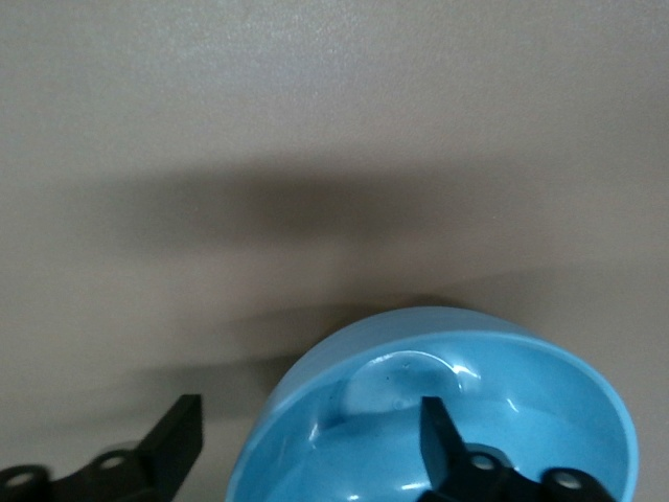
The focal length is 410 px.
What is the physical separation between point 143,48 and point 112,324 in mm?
103

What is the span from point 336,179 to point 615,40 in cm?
11.0

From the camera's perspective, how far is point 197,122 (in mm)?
139

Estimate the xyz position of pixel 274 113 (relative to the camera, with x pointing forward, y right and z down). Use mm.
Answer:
(140, -22, -49)

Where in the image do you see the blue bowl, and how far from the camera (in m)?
[387, 445], 0.177 m

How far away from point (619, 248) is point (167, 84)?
0.614 feet

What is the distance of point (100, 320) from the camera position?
159 mm

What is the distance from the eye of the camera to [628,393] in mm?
195

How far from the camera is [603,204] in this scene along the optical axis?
0.532 ft

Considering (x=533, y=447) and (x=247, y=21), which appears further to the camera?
(x=533, y=447)

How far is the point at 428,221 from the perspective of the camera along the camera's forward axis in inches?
6.21

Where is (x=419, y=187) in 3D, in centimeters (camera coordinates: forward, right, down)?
(15.3, 3.1, -2.6)

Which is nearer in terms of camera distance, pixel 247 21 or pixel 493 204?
pixel 247 21

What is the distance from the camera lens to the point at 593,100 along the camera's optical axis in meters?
0.15

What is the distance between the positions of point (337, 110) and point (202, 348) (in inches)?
4.25

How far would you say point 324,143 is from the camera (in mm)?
145

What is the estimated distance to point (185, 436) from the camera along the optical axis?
0.14 m
